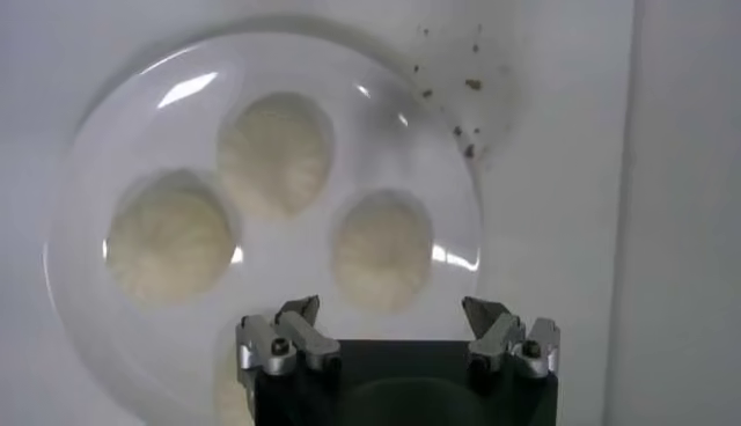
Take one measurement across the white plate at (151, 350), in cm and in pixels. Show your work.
True size ~ 31.3 cm
Edge pixels: (49, 284), (456, 149)
Size in pixels = sqrt((456 - 49)**2 + (284 - 149)**2) = 429 px
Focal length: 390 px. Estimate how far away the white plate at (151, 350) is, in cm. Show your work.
Distance = focal length * true size / size in pixels = 390 * 31.3 / 429 = 28.5 cm
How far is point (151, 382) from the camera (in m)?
0.30
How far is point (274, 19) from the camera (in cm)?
29.4
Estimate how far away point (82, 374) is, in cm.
29.4
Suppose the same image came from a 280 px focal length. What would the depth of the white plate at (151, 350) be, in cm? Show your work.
Distance = focal length * true size / size in pixels = 280 * 31.3 / 429 = 20.4 cm
